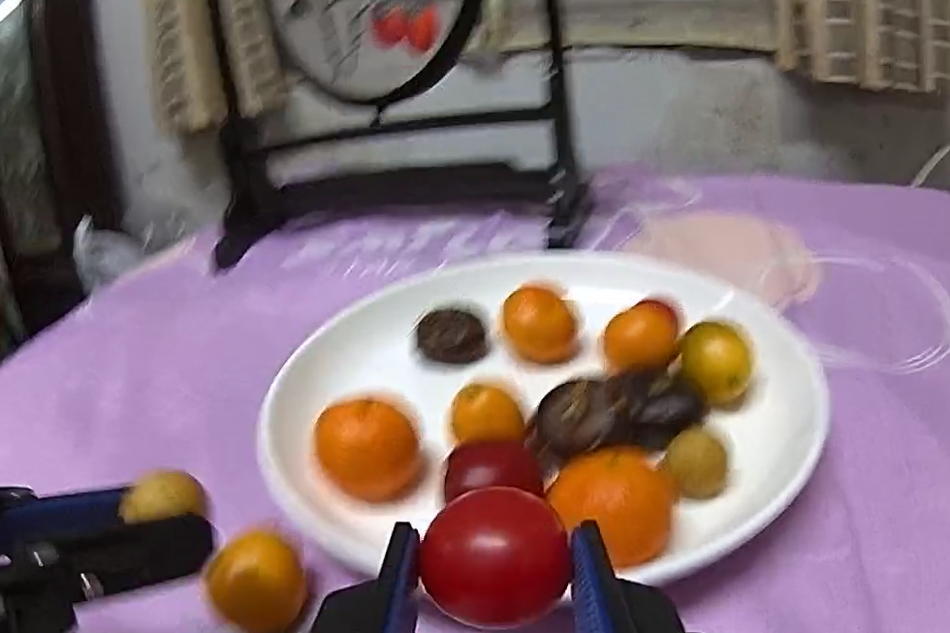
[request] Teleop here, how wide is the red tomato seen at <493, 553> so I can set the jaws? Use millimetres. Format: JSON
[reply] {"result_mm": 30}
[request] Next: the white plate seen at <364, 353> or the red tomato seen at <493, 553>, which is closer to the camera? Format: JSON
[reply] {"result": "red tomato"}
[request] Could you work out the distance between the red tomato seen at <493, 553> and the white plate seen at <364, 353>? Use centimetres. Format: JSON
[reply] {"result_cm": 23.6}
